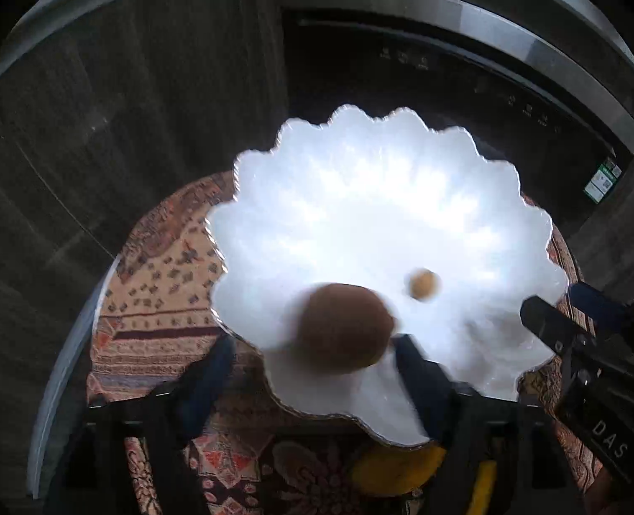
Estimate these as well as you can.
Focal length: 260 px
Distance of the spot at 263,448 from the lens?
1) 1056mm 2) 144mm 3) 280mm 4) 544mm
2)
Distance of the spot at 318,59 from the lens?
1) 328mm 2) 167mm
1)
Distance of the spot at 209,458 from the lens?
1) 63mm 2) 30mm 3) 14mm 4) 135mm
4)
